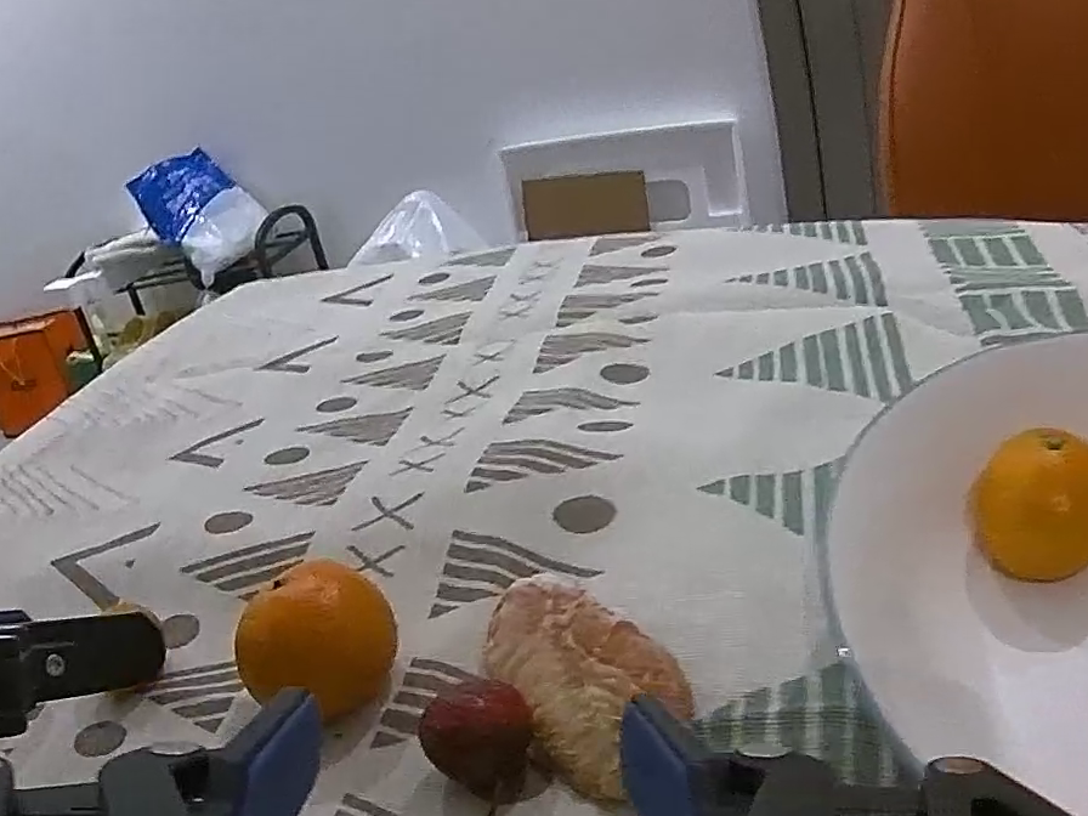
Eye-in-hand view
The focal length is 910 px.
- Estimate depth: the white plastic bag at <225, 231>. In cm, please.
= 181.2
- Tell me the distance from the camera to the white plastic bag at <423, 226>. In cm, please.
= 163.7
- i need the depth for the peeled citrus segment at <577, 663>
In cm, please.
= 20.4
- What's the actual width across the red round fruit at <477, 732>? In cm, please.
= 2.6
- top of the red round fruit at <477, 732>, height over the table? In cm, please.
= 1.9
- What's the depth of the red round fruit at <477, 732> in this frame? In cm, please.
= 19.2
